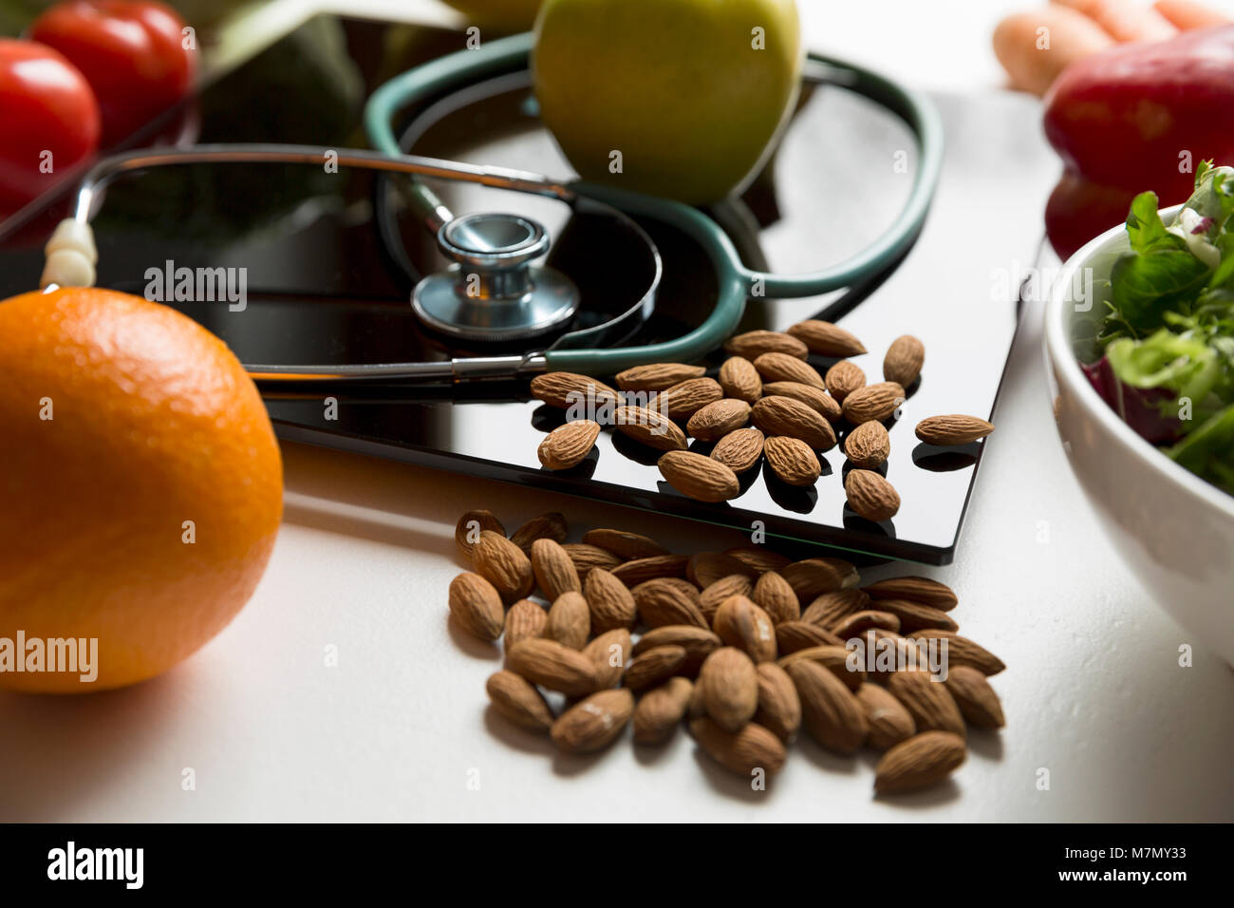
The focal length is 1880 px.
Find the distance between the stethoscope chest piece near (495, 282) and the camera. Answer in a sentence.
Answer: The distance from the camera to the stethoscope chest piece near (495, 282) is 563 mm.
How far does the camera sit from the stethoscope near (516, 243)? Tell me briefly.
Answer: The stethoscope near (516, 243) is at a depth of 561 mm.
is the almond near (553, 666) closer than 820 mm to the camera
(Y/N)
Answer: Y.
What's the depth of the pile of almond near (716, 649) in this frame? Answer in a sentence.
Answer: The z-distance from the camera to the pile of almond near (716, 649) is 460 mm.
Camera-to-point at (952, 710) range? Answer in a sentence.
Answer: The point at (952, 710) has a depth from the camera of 446 mm.
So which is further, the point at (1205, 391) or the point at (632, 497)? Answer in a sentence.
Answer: Of the point at (1205, 391) and the point at (632, 497), the more remote from the camera is the point at (632, 497).
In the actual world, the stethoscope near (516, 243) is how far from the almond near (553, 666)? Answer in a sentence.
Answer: A straight line from the stethoscope near (516, 243) to the almond near (553, 666) would be 158 mm long.
